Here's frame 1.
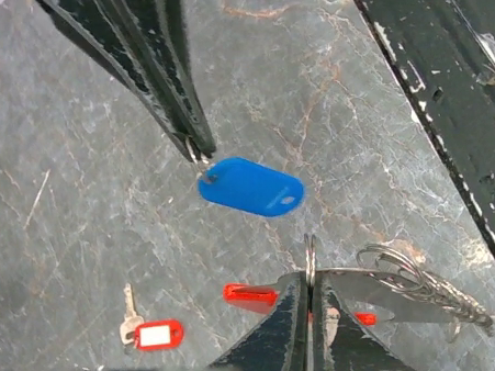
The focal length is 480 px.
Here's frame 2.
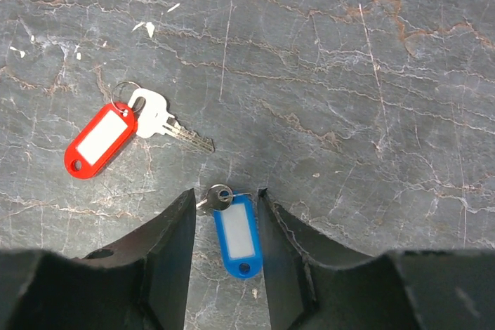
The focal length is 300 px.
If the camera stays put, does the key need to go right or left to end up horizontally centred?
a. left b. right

b

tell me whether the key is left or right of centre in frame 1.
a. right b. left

b

